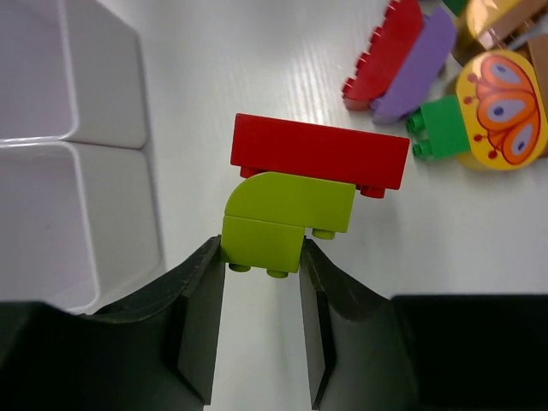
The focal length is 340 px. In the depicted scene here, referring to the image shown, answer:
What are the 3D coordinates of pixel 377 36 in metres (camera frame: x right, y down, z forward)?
(0.056, -0.095, 0.186)

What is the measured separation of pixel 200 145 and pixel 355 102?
0.370 feet

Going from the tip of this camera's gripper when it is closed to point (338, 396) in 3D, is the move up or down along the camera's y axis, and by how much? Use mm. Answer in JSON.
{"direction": "down", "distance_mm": 22}

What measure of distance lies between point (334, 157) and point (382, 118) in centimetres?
9.3

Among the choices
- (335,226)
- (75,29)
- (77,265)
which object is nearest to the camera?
(335,226)

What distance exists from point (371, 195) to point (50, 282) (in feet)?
0.675

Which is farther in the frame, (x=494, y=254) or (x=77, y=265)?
(x=77, y=265)

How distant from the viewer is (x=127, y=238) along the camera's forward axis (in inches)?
8.57

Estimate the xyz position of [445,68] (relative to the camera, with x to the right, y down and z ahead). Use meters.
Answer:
(0.105, -0.085, 0.206)

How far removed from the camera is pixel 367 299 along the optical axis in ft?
0.267

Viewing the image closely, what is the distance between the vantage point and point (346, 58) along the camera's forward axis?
21.8 cm

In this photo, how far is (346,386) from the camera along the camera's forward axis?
0.063 m

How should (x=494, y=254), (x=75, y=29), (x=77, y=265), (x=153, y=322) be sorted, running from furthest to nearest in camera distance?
(x=77, y=265), (x=494, y=254), (x=75, y=29), (x=153, y=322)

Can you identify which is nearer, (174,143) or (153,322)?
(153,322)

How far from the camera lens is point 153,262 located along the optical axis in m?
0.247

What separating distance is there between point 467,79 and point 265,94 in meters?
0.123

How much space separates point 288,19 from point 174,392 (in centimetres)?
22.5

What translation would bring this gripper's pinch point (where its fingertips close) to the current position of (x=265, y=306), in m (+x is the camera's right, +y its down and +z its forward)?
(-0.001, 0.054, 0.094)

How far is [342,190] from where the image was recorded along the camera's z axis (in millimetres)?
123

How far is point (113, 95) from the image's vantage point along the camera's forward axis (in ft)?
0.700

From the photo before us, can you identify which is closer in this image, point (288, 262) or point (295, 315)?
point (288, 262)

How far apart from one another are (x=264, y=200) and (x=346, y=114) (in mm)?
122

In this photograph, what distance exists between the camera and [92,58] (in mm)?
197

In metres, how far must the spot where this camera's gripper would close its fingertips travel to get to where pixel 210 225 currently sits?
0.106

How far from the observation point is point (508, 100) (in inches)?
6.87

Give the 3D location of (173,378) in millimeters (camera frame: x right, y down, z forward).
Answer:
(-23, 38, 73)

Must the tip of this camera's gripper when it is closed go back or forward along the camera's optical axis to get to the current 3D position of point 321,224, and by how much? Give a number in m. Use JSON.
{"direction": "back", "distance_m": 0.023}
